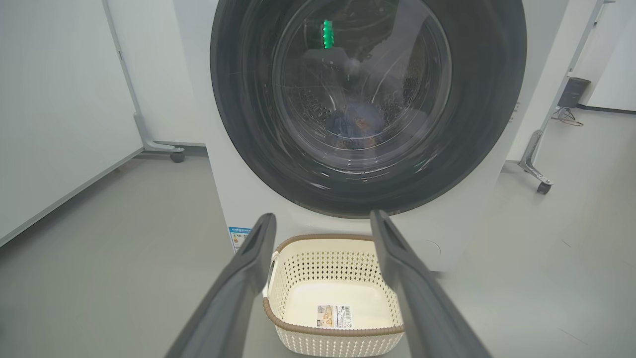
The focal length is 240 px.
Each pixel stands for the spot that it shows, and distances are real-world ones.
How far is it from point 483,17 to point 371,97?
0.193 meters

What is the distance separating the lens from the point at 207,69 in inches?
15.89

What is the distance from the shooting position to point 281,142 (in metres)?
0.467

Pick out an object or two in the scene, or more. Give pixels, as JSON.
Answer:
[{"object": "blue clothes", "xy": [355, 124]}]

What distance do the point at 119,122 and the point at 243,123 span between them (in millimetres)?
860

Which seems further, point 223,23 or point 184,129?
point 184,129

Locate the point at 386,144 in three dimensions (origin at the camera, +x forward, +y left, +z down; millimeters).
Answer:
(482, -134, -90)

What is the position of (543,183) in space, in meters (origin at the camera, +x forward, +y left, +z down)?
(1.036, -0.989, -0.031)

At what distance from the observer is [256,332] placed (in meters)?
0.485

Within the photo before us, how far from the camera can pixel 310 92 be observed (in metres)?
0.457

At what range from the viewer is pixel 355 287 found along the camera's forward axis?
58.9 centimetres

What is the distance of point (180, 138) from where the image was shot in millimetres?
1104

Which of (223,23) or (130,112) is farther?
(130,112)

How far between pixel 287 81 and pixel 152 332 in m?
0.528

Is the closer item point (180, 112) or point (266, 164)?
point (266, 164)

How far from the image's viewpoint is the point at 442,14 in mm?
341

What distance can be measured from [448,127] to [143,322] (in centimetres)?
66.3

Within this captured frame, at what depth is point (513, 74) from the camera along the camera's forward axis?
330mm
